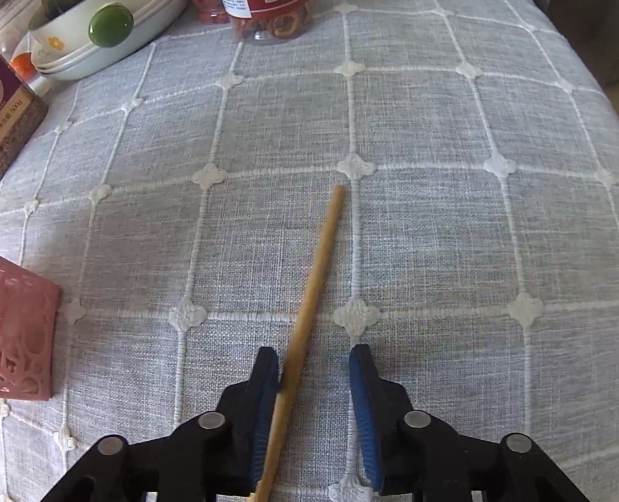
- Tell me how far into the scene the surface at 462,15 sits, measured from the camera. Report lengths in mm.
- Looks like 187 mm.
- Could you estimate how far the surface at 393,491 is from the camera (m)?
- About 0.062 m from the camera.
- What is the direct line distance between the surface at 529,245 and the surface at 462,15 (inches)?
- Roughly 7.4 in in a straight line.
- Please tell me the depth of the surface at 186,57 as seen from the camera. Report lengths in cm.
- Around 20.3 cm.
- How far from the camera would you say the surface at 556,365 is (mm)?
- Around 107 mm.
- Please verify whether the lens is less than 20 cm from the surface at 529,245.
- Yes.
